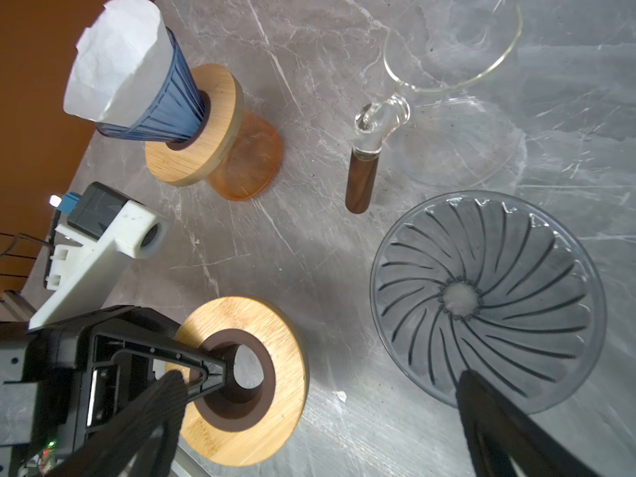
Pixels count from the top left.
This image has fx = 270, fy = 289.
The orange cup at pixel [246, 161] and the dark wooden handle at pixel [361, 182] differ in distance from the gripper's fingertips, and the closer object is the dark wooden handle.
To place the dark wooden handle at pixel [361, 182] at the white paper coffee filter at pixel [114, 62], the robot would have to move it horizontally to the left in the image.
Looking at the image, the orange cup at pixel [246, 161] is positioned relative to the white paper coffee filter at pixel [114, 62] in this vertical direction: down.
The side of the image the dark blue ribbed dripper at pixel [167, 111] must move toward to reach the dark wooden handle at pixel [361, 182] is the right.
the depth move for the white paper coffee filter at pixel [114, 62] to reach the orange cup at pixel [246, 161], relative to the camera, is farther
